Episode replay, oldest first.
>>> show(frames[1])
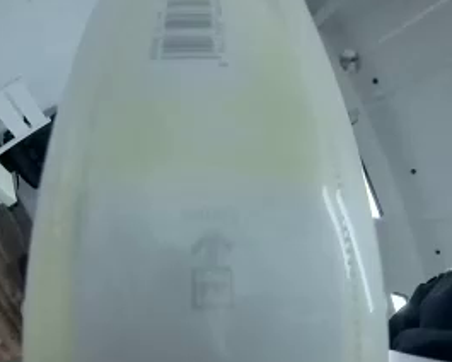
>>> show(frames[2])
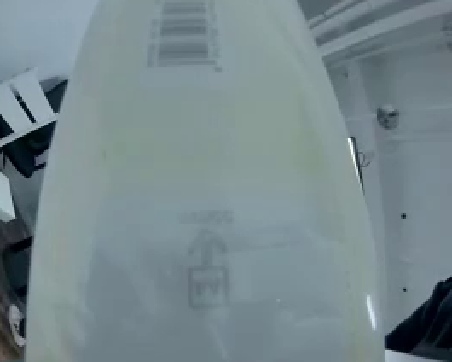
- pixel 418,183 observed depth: 8 feet.
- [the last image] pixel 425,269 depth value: 8 feet.
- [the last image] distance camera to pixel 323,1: 7 feet.
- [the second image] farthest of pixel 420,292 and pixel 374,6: Pixel 420,292.
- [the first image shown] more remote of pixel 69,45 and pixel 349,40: Pixel 349,40.
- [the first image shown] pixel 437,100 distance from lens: 7 feet.
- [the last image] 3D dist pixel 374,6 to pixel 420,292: 10 feet.
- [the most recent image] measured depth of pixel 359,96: 9 feet.
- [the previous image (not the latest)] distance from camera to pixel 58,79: 6 feet.
